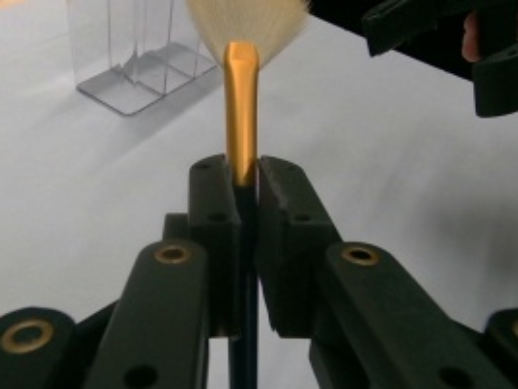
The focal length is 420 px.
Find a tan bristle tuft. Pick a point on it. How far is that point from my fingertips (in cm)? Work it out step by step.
Where the fingertips would meet: pixel (237, 214), depth ~ 10.8 cm
Tan bristle tuft: pixel (259, 22), depth ~ 9.9 cm
Ahead = object depth - fingertip depth = 9.9 - 10.8 = -0.9 cm
Right of the fingertips ~ 0.5 cm
Down from the fingertips ~ -4.5 cm
Straight-line distance = sqrt(ahead**2 + right**2 + down**2) = sqrt((-0.9)**2 + 0.5**2 + (-4.5)**2) = 4.6 cm
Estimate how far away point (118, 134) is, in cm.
30.5
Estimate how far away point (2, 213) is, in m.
0.242
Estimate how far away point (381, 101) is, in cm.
40.1
